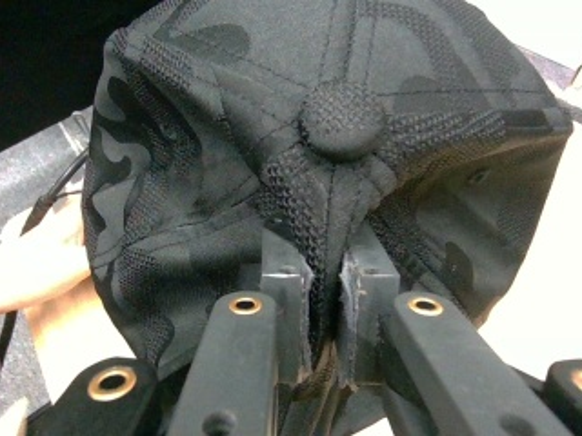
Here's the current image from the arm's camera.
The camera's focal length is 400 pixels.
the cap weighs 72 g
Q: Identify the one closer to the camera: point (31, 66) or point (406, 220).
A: Point (406, 220), by the look of it.
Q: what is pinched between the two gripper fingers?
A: the fabric of a cap
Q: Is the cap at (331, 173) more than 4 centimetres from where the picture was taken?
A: yes
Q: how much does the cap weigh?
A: 72 g
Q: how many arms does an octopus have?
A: eight
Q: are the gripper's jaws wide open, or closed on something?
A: closed on something
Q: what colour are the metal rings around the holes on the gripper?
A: gold or brass
